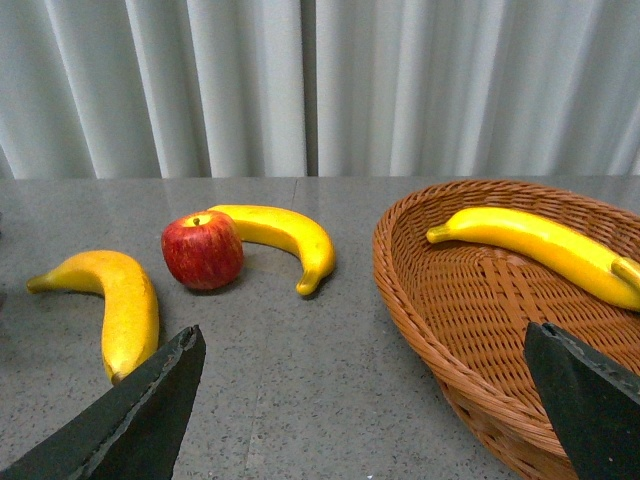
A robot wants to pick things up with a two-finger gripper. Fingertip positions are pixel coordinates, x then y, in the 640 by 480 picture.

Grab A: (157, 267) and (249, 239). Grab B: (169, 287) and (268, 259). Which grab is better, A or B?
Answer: A

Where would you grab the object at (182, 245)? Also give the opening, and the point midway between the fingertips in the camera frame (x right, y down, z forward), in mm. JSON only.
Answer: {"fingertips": [[157, 266], [245, 235]], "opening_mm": 89, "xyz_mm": [-110, 5, 376]}

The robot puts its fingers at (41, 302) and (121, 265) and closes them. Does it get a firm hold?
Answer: No

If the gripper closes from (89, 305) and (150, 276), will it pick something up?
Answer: Yes

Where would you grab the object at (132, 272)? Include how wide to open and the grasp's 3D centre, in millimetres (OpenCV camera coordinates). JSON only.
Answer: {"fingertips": [[98, 320], [160, 291]], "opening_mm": 55, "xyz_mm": [-166, 53, 346]}

